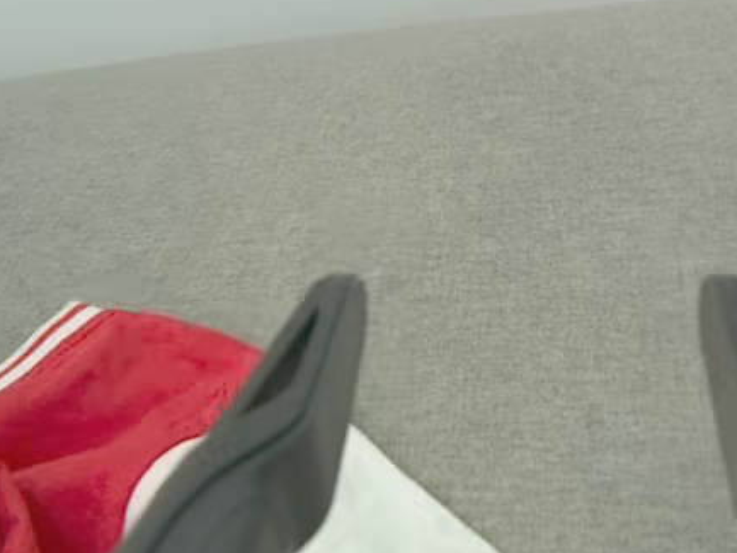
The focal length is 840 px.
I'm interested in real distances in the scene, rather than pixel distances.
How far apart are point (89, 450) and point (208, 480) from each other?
8.30 inches

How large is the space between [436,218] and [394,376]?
0.254ft

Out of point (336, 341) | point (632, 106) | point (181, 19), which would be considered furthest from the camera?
point (181, 19)

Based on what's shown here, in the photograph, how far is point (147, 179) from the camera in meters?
0.410

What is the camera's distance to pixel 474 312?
0.285 metres

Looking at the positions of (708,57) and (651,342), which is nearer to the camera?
(651,342)

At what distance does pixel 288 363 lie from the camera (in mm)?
94

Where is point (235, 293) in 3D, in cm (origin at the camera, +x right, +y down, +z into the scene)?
(-4.9, 0.6, 33.0)

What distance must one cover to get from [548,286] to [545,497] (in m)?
0.080

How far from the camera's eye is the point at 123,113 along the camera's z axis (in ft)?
1.580

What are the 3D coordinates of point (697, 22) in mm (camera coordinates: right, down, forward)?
(165, -130, 399)

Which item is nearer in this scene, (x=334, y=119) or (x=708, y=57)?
(x=708, y=57)

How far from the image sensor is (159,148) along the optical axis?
0.433 meters

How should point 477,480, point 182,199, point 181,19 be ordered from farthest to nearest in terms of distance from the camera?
point 181,19 > point 182,199 > point 477,480

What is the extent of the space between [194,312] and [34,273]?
0.300 feet

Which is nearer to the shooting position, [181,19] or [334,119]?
[334,119]

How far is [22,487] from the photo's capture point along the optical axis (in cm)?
25.5

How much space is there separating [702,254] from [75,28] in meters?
0.639

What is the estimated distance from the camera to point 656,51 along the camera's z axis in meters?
0.383

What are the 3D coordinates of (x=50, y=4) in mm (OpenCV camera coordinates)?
(-265, -231, 747)

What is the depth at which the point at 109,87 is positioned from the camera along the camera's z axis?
20.57 inches

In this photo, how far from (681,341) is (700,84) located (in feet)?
0.500

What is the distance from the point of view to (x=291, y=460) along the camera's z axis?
84 millimetres
